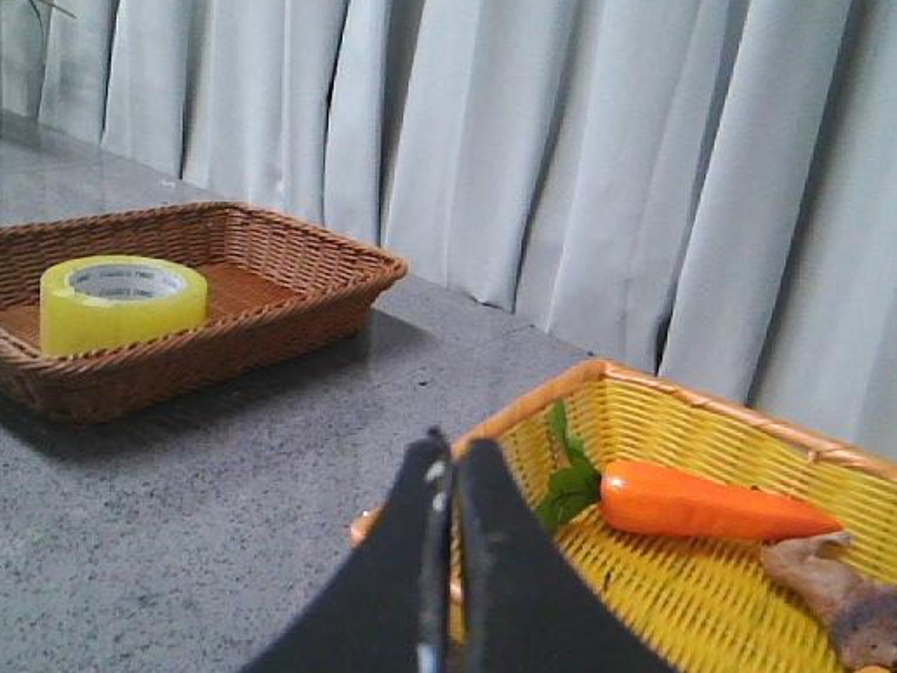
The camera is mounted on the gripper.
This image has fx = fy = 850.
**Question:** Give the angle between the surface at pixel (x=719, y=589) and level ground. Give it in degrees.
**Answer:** 1 deg

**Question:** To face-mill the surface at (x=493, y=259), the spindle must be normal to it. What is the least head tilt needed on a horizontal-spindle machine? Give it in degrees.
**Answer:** 3 deg

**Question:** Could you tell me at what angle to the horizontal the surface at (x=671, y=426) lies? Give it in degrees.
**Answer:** 65 deg

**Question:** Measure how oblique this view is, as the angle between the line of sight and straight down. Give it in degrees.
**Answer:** 67 deg

